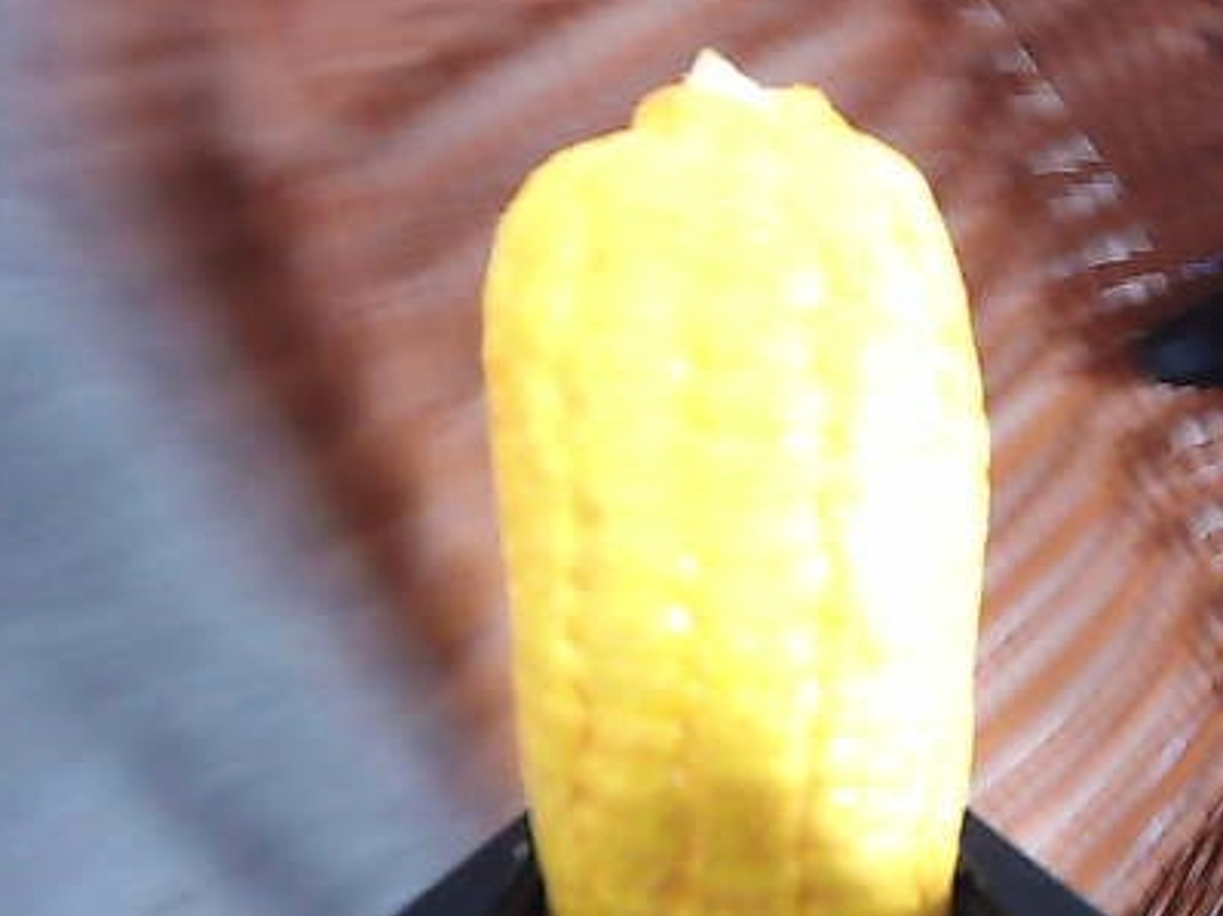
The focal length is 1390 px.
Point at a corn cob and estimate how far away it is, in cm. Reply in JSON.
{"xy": [740, 660], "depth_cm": 9.9}
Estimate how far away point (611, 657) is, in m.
0.101
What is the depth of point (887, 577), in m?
0.101
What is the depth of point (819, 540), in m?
0.098
